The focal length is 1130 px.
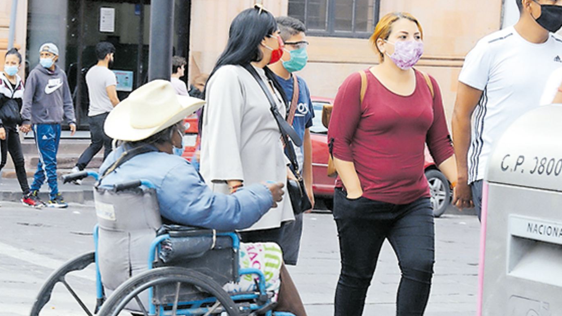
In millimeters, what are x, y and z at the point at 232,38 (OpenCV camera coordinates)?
(-229, -570, 5374)

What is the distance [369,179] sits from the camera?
18.5 ft

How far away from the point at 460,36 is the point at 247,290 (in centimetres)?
1522

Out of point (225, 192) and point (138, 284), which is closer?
point (138, 284)

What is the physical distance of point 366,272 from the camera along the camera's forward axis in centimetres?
579

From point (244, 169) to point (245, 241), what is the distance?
350mm

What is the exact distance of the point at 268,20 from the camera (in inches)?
211

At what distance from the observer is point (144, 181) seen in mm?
4466

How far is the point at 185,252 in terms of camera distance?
14.7ft

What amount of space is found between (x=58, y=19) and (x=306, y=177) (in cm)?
1167

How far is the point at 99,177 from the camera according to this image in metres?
4.70

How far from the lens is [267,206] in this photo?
15.5 ft

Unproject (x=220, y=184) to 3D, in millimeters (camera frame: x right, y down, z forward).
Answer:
(-277, 121, 5188)

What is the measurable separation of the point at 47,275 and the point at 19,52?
682cm

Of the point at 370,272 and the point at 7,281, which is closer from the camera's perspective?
the point at 370,272

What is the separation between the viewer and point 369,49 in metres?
18.7

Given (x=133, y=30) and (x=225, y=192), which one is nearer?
(x=225, y=192)

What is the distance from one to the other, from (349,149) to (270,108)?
1.84 feet

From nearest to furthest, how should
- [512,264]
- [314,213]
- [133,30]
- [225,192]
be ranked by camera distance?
[512,264] → [225,192] → [314,213] → [133,30]

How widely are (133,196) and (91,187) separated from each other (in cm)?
1013

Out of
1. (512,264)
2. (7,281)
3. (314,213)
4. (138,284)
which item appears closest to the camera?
(512,264)

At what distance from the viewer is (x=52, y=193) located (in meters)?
13.2

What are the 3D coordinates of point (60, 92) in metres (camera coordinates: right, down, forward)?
(-2.65, -0.79, 13.62)
